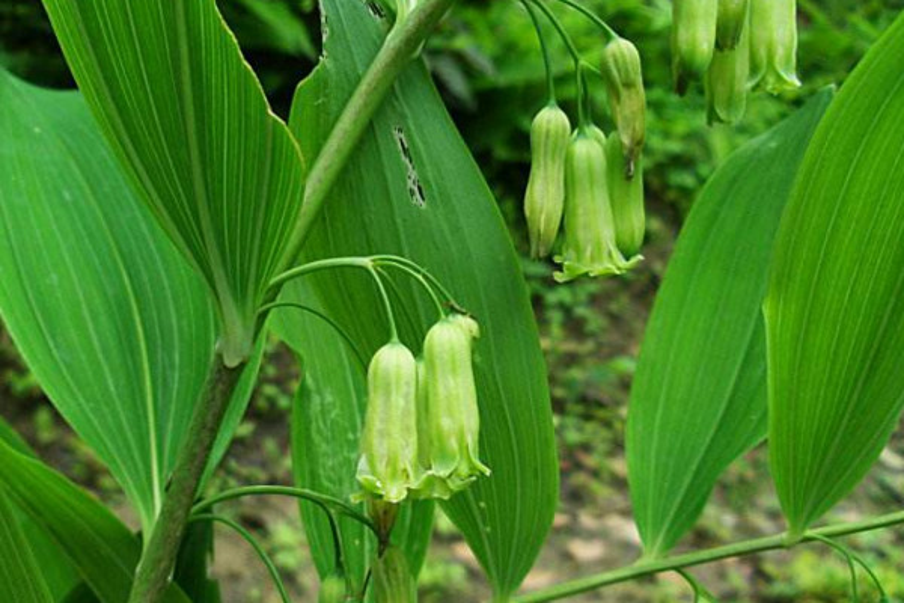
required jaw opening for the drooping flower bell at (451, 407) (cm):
0.7
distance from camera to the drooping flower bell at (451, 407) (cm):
20.5
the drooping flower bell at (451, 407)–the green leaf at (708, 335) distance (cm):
6.0
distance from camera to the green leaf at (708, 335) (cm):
25.2
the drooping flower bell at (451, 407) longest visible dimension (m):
0.021
